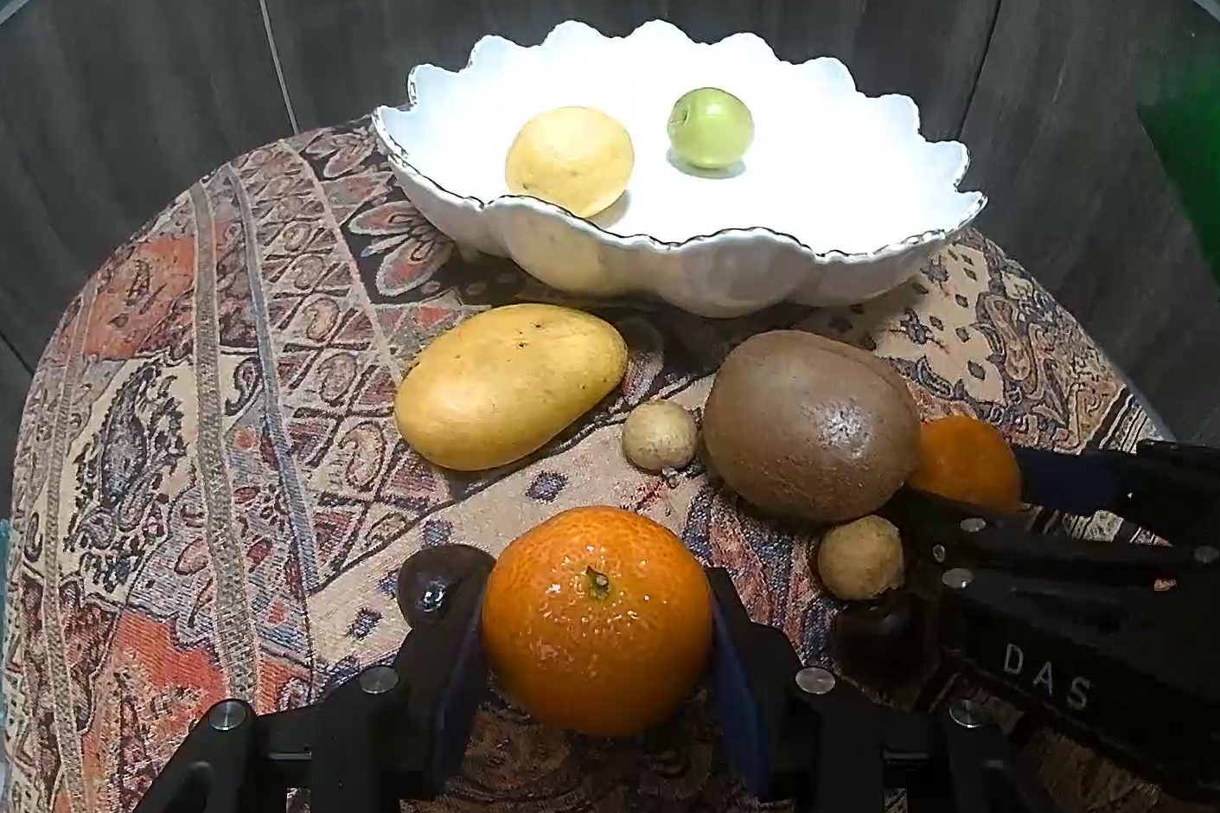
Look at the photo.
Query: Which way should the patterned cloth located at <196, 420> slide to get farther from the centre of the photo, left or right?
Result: Left.
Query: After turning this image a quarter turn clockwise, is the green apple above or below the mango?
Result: Below.
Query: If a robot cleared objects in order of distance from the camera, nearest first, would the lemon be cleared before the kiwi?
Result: No.
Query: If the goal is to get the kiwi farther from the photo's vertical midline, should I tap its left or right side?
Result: Left.
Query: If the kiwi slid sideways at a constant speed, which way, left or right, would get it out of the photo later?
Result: Left.
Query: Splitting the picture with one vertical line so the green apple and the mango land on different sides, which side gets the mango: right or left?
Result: Left.
